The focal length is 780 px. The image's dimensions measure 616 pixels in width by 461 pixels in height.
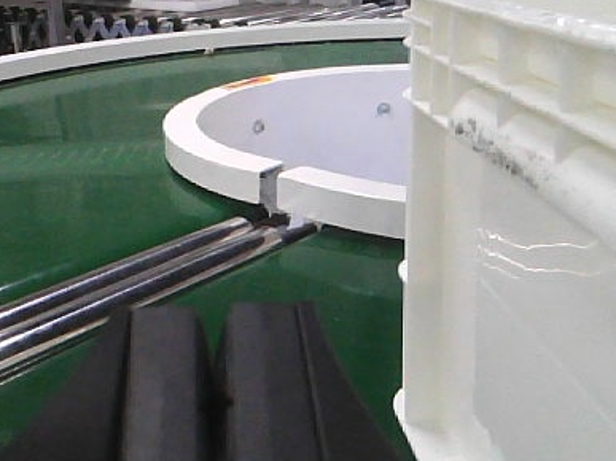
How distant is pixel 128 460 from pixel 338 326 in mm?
454

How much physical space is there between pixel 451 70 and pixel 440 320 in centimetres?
12.5

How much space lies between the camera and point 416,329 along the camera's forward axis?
405 mm

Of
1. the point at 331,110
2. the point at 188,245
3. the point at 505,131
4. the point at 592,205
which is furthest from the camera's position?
the point at 331,110

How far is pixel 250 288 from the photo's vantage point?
58.4cm

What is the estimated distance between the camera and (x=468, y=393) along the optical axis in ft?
1.255

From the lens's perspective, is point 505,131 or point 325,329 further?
point 325,329

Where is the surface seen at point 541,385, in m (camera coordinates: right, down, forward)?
(0.083, 0.055, 0.305)

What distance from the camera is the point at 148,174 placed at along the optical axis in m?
0.822

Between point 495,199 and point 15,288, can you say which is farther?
point 15,288

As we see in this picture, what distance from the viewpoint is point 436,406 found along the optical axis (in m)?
0.413

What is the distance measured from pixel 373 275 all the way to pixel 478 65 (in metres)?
0.308

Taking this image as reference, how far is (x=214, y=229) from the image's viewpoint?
675 millimetres

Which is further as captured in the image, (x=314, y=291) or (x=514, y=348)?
(x=314, y=291)

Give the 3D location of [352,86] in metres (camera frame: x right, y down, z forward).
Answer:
(0.064, -0.206, 1.124)

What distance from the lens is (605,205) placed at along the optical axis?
237 millimetres

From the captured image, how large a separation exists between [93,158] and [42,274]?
31.2 centimetres

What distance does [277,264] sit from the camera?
2.035ft

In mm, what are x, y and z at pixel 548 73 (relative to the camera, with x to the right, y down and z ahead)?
(76, -51, 261)

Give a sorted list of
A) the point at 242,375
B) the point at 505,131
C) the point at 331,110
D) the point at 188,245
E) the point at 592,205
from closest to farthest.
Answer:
the point at 242,375, the point at 592,205, the point at 505,131, the point at 188,245, the point at 331,110

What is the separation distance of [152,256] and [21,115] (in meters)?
0.572

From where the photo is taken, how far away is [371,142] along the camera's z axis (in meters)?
1.142
